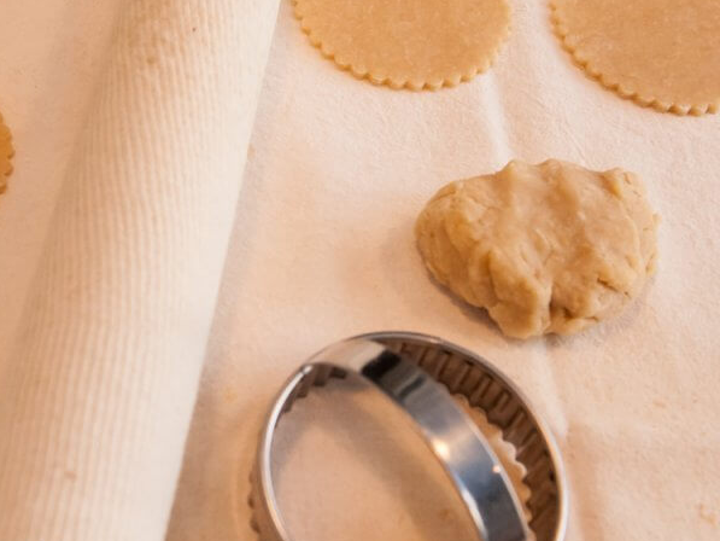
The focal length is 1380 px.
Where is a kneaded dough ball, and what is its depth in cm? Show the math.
Position in the image: (540, 244)
Opposite edges: (417, 242), (654, 246)
Size in pixels = √((654 − 417)² + (246 − 242)²) = 237 px
True size ≈ 7.9 cm
Depth = focal length × true size ÷ size in pixels = 1380 × 7.9 ÷ 237 = 46.0 cm
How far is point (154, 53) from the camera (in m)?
0.463
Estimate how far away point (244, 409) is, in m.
0.454
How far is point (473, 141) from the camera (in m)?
0.516
